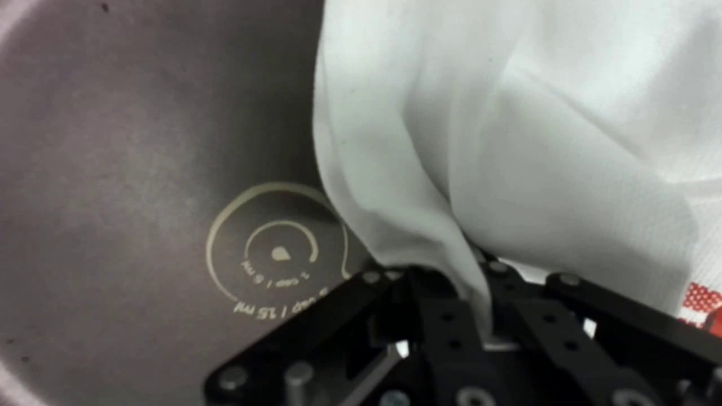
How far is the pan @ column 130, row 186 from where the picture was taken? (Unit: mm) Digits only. 147
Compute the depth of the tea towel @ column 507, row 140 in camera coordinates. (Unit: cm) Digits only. 14.4
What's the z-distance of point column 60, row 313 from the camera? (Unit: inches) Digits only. 6.2
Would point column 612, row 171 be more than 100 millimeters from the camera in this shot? yep
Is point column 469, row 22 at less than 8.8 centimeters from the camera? nope
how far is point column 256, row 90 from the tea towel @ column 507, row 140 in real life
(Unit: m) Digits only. 0.088
